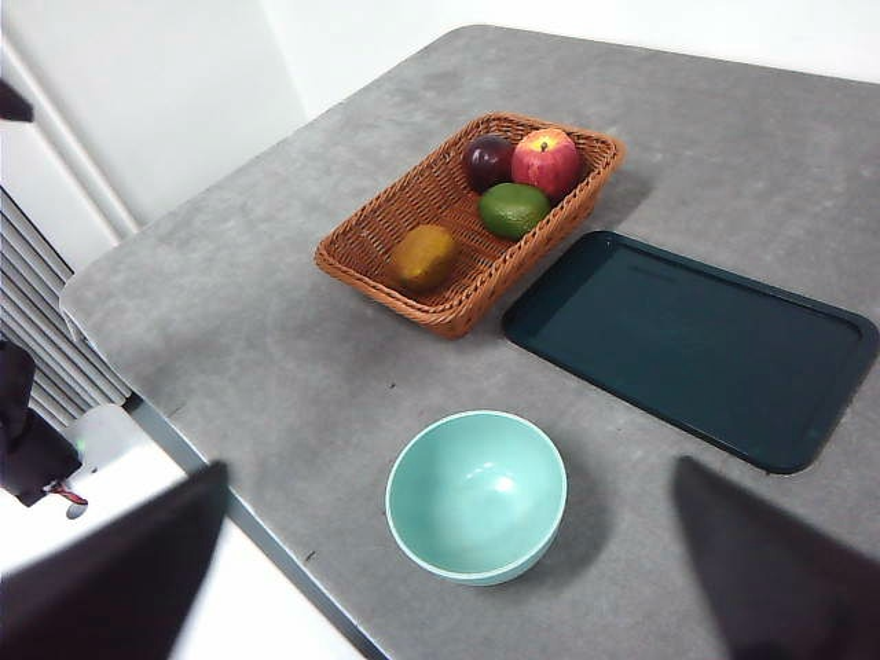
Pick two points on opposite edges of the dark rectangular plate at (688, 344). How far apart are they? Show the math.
True size ≈ 26.9 cm
Edges: (554, 264), (844, 409)
Size in the image = √((844 - 554)² + (409 - 264)²) = 324 px
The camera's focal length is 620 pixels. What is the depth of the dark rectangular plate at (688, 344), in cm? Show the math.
Depth = focal length · true size / size in the image = 620 · 26.9 / 324 = 51.5 cm
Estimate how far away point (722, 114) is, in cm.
72.4
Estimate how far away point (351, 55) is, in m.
1.34
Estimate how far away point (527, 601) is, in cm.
40.6
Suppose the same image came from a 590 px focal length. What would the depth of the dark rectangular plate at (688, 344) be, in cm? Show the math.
Depth = focal length · true size / size in the image = 590 · 26.9 / 324 = 49.0 cm
